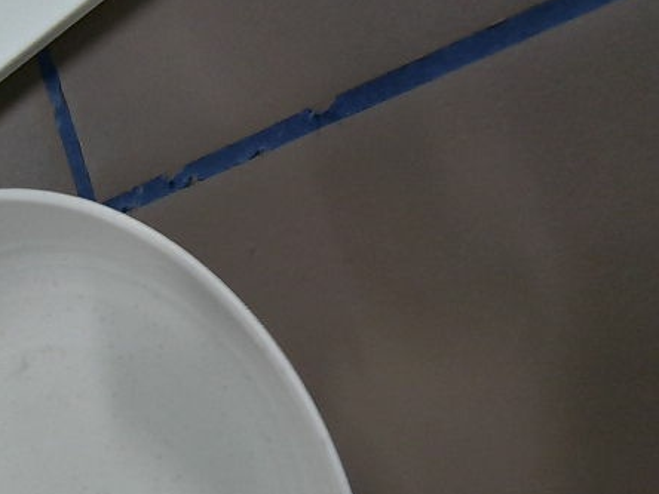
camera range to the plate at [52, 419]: 20.4 centimetres
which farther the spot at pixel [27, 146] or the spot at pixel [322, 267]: The spot at pixel [27, 146]
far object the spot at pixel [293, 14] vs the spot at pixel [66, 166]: The spot at pixel [66, 166]
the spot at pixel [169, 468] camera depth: 19.5 centimetres
